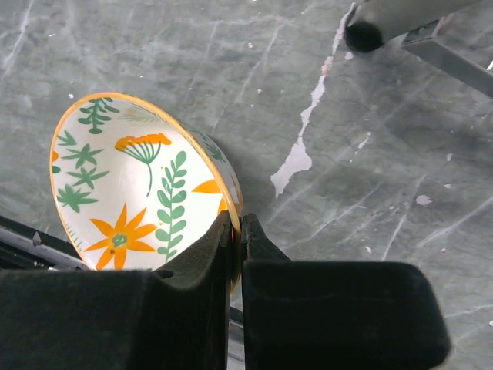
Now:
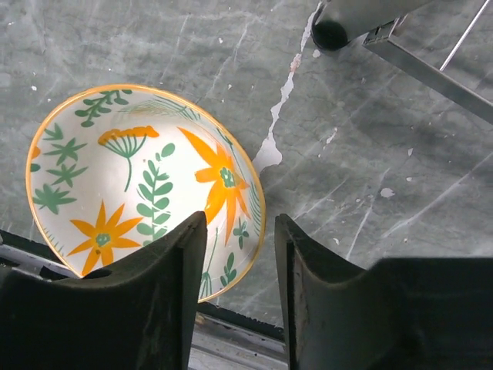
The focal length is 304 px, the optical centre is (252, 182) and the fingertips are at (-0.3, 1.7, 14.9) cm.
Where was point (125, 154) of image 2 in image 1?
[145, 160]
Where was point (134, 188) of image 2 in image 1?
[155, 194]
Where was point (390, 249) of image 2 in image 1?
[426, 259]
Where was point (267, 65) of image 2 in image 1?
[298, 68]
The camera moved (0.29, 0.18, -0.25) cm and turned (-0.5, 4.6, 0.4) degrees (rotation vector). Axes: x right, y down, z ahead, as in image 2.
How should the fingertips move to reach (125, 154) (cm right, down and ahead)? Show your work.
Match in image 1: (145, 160)
Lens distortion: small
Corrected for the turn = (145, 160) rotated by (0.5, -4.6, -0.4) degrees = (116, 157)
Disparity in x = 116 − 125 = -9 px, too small to triangulate
Depth by eye ≈ 18.3 cm
Right of the camera = (x − centre x) × depth ÷ focal length = (125 − 252) × 18.3 ÷ 304 = -7.6 cm
Down from the camera = (y − centre y) × depth ÷ focal length = (154 − 182) × 18.3 ÷ 304 = -1.7 cm
From the fingertips = (right, down, depth) − fingertips = (-7.6, -1.7, 18.3) − (-0.3, 1.7, 14.9) = (-7.3, -3.4, 3.4) cm
Between the fingers? no
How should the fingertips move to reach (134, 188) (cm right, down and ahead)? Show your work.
Match in image 1: (155, 194)
Lens distortion: small
Corrected for the turn = (155, 194) rotated by (0.5, -4.6, -0.4) degrees = (127, 192)
Disparity in x = 127 − 134 = -7 px, too small to triangulate
Depth by eye ≈ 19.4 cm
Right of the camera = (x − centre x) × depth ÷ focal length = (134 − 252) × 19.4 ÷ 304 = -7.5 cm
Down from the camera = (y − centre y) × depth ÷ focal length = (188 − 182) × 19.4 ÷ 304 = 0.4 cm
From the fingertips = (right, down, depth) − fingertips = (-7.5, 0.4, 19.4) − (-0.3, 1.7, 14.9) = (-7.2, -1.3, 4.5) cm
Between the fingers? no
